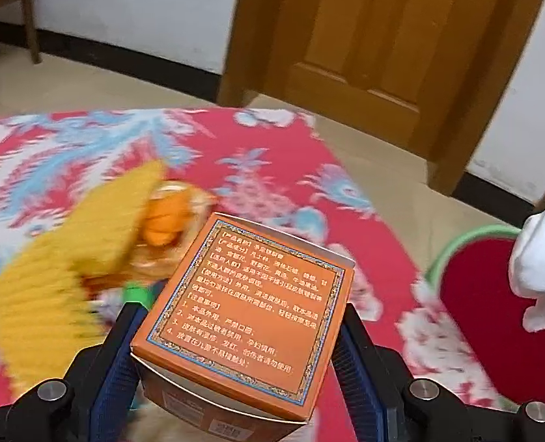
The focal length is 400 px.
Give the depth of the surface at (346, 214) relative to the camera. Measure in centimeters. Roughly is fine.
35 cm
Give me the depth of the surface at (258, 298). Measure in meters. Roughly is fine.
0.10 m
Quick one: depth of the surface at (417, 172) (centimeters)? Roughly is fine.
152 cm
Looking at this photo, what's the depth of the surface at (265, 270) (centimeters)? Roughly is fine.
10 cm
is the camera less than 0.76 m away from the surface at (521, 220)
No
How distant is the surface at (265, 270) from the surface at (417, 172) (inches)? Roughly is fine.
61 in
